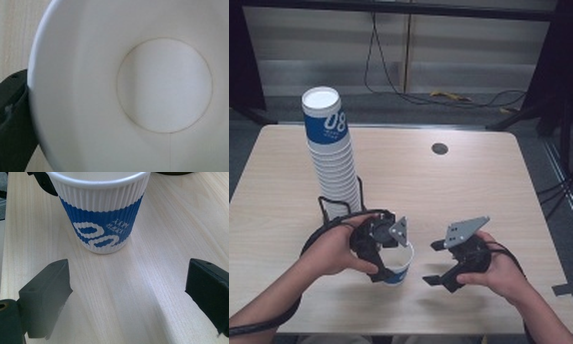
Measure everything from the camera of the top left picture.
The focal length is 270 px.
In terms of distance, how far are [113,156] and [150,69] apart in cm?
5.7

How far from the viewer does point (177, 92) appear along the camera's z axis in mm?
133

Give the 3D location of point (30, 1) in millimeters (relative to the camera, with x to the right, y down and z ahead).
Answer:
(-56, -57, 178)

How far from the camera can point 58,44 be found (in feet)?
0.273

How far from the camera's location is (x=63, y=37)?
8.3cm

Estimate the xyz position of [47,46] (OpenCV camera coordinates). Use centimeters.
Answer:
(-2.0, -1.2, 8.0)

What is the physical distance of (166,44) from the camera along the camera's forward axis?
136mm

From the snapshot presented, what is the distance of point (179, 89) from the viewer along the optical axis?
13.3 cm

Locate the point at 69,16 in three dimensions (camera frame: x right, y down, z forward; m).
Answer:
(-0.013, -0.021, 0.079)

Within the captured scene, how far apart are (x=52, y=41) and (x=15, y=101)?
20 millimetres

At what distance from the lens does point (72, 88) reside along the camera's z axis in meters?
0.097

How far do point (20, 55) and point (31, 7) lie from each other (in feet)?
0.106

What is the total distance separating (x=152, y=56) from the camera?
13.9 centimetres

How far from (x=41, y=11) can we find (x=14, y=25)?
2.0 centimetres

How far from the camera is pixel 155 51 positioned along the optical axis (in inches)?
5.45

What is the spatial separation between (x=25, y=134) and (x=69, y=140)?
1.5 cm

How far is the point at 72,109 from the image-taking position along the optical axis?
0.096m
